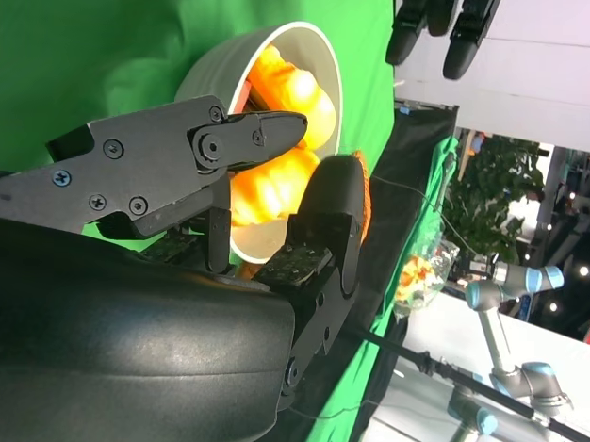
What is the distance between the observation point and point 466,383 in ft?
2.705

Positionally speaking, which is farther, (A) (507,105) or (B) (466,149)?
(B) (466,149)

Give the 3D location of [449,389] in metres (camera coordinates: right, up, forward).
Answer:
(0.612, -0.671, 1.431)

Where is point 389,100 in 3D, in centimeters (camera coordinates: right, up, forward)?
(20.7, 26.4, 79.5)

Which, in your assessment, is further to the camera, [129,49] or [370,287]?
[370,287]

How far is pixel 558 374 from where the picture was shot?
157.8cm

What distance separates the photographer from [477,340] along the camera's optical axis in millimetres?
1772

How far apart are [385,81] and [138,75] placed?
1.960 feet

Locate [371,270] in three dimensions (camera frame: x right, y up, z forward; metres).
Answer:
(0.215, -0.137, 1.019)

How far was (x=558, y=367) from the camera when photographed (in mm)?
1594

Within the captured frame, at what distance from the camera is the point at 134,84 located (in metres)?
0.254

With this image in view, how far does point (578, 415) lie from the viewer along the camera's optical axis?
1.477 metres

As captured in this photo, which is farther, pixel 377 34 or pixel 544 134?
pixel 544 134

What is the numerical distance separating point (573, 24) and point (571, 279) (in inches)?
147.44

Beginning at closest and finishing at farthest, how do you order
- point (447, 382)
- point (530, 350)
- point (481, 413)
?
point (481, 413), point (447, 382), point (530, 350)

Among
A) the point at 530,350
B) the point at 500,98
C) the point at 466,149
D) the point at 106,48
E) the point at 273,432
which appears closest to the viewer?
the point at 106,48

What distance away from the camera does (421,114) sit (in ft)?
3.950

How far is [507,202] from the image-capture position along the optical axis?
3.735 meters

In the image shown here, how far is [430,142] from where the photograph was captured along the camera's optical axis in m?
1.154

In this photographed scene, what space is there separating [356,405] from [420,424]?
0.824 m

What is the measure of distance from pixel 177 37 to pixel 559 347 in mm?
2025

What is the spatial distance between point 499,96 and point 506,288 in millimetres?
1598

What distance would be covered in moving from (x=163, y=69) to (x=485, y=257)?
1.166 m
